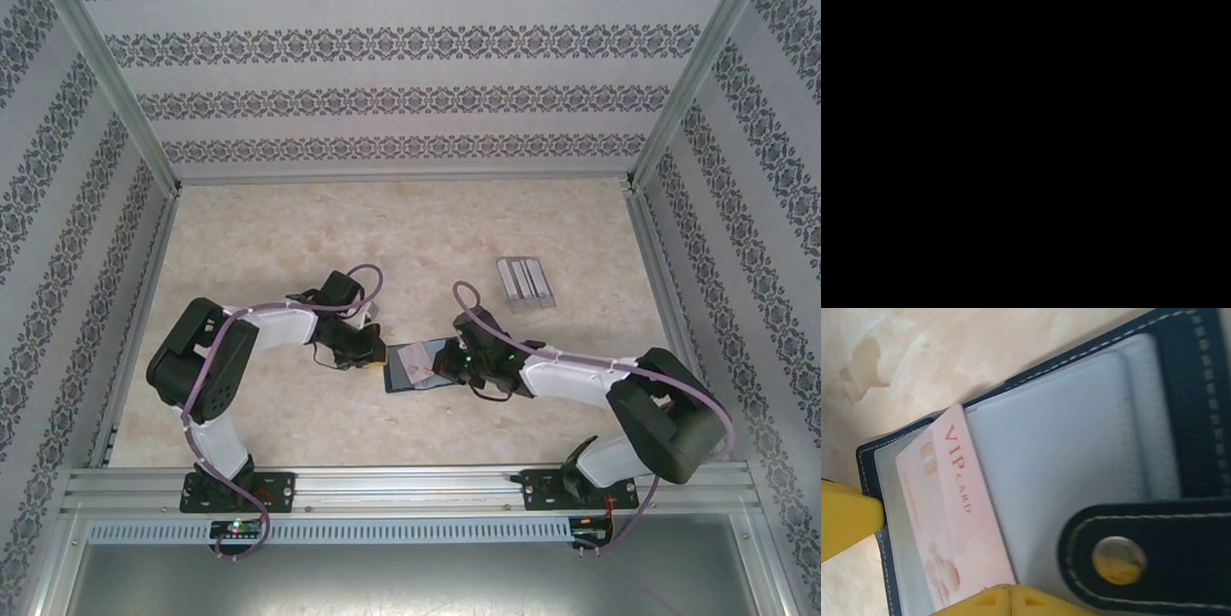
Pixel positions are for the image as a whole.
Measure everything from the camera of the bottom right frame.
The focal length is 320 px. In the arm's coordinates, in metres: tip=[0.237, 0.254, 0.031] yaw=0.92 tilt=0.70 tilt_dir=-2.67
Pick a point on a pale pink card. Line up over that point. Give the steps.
Pale pink card: pixel (955, 511)
Spot straight below the gripper: (1036, 584)
Gap right in the image ≈ -0.037 m
Gap up in the image ≈ 0.019 m
Image right, in the arm's axes = (cos(yaw), sin(yaw)) = (cos(0.92), sin(0.92)) = (0.606, 0.796)
Image up, in the arm's axes = (-sin(yaw), cos(yaw)) = (-0.796, 0.606)
Move = gap right · image right + gap up · image up = -0.037 · (0.606, 0.796) + 0.019 · (-0.796, 0.606) = (-0.038, -0.018) m
Target = tip + move = (0.237, 0.254) + (-0.038, -0.018) = (0.199, 0.236) m
Distance to move = √((-0.038)² + (-0.018)²) = 0.042 m
Lined up already (within 0.02 m)? 0.042 ≥ 0.02, so no
